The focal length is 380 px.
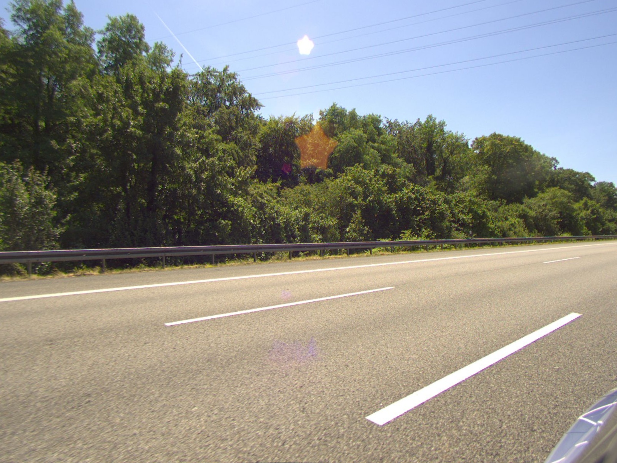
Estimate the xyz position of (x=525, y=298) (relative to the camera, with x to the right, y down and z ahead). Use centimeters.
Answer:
(451, 133, 833)

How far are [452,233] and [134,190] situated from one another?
83.6 ft

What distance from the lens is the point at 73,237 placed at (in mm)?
15578

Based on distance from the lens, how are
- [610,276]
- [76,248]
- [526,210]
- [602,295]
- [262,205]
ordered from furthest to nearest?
[526,210]
[262,205]
[76,248]
[610,276]
[602,295]

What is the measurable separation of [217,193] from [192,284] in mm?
10422

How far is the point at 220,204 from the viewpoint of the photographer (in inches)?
736

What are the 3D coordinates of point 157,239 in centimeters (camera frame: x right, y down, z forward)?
(-620, 31, 1529)

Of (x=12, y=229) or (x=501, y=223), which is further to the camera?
(x=501, y=223)

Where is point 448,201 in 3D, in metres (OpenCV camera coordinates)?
(13.05, -2.69, 36.68)

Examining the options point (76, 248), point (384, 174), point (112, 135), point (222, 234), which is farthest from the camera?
point (384, 174)

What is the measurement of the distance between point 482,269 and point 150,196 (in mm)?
14538

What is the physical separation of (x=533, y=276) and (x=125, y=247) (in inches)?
500

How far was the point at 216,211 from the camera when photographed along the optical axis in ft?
59.8

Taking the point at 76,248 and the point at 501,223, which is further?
the point at 501,223

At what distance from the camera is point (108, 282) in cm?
940

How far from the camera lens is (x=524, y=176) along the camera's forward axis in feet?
268

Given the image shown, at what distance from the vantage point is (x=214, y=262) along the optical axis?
14.6 m

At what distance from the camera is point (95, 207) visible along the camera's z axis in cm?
1798

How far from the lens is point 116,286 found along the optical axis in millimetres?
9135

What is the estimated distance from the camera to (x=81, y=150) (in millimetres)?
16646

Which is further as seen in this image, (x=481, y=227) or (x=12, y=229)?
(x=481, y=227)

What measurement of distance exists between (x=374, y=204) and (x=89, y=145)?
19.1 meters

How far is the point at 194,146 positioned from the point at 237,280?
1109 centimetres
